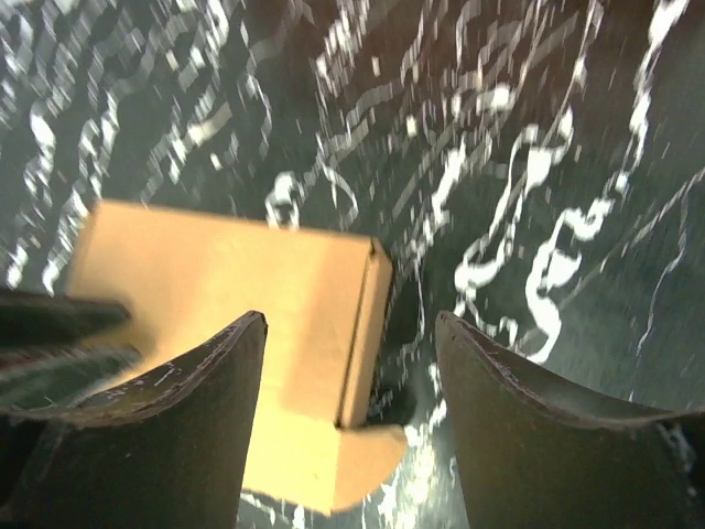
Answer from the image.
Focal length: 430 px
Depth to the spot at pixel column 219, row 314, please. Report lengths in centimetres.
22.7 cm.

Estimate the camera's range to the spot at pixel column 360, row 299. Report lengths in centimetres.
21.3 cm.

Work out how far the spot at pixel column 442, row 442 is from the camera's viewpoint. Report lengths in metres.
0.248 m.

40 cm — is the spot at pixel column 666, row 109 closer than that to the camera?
Yes.

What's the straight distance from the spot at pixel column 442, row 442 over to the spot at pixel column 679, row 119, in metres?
0.226 m.

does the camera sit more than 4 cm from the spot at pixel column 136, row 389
Yes.

